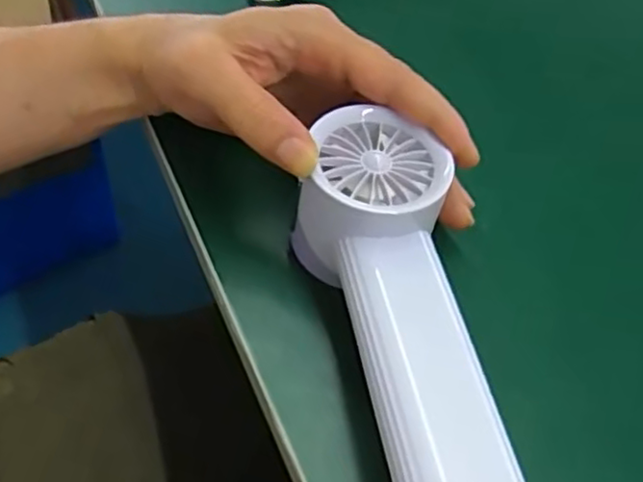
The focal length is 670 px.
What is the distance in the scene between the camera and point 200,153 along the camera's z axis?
0.350 m

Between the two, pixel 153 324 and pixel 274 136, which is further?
pixel 153 324

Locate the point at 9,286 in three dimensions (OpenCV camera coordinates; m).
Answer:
(-0.568, 0.082, 1.154)

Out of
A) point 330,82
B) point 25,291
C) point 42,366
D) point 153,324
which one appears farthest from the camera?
point 25,291

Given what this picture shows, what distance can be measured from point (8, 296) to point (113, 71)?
0.975m

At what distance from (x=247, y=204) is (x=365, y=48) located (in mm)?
97

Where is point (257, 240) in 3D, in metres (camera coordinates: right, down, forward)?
(-0.032, -0.001, 0.323)

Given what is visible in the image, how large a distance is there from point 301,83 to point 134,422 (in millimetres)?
245

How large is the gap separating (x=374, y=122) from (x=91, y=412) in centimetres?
26.0

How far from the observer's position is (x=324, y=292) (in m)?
0.314

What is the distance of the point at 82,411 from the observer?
0.413 meters

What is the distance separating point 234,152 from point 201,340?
0.169m

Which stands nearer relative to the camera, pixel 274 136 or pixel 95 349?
pixel 274 136

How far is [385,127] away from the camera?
0.302m

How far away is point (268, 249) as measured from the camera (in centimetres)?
32.2

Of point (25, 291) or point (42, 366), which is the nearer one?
point (42, 366)

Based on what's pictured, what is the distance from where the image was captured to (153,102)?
329 millimetres

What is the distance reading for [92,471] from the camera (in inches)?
15.81

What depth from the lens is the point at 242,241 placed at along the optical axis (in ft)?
1.050

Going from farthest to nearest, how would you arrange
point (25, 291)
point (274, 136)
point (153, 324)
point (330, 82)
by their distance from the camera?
point (25, 291)
point (153, 324)
point (330, 82)
point (274, 136)

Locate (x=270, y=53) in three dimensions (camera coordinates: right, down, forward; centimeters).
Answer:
(-2.3, -8.3, 29.2)

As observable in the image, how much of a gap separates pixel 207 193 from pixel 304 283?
0.070 m

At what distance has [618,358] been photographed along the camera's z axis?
0.322 metres
